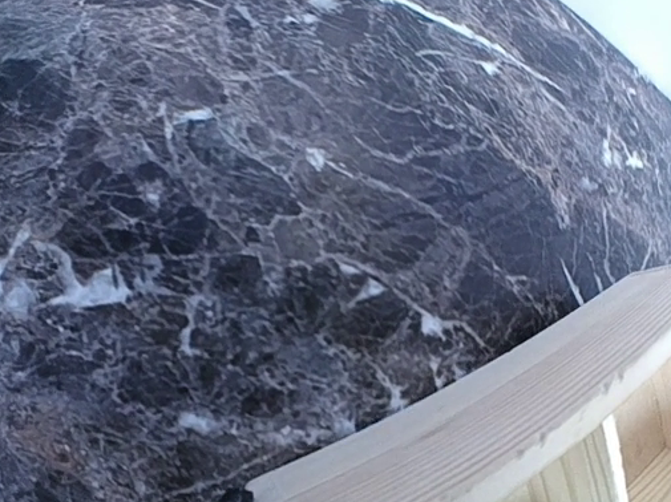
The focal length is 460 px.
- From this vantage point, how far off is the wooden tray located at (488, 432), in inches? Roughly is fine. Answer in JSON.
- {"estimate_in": 3}
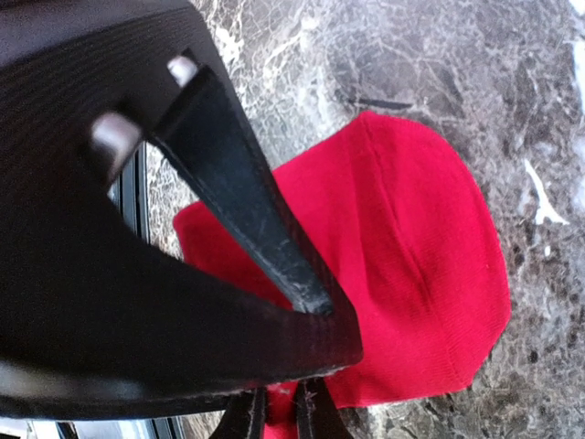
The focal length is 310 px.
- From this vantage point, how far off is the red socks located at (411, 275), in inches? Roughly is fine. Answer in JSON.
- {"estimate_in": 3}
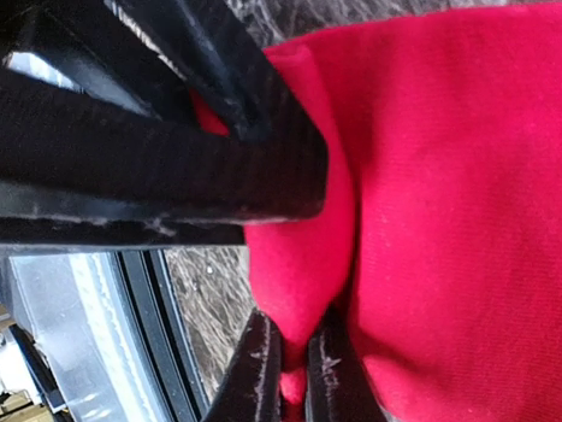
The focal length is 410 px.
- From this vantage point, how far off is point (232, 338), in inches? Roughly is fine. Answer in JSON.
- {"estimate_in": 5}
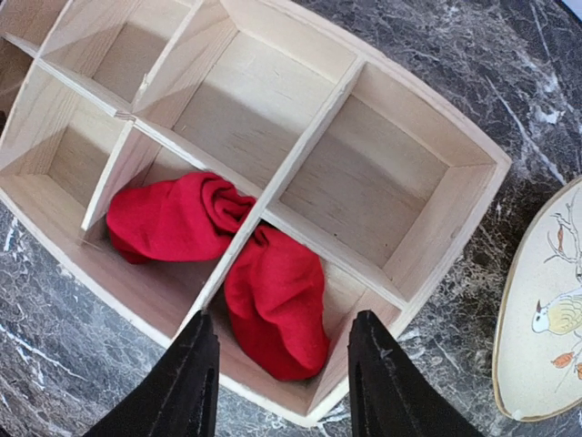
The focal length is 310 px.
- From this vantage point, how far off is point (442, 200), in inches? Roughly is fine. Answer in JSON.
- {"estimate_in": 6}
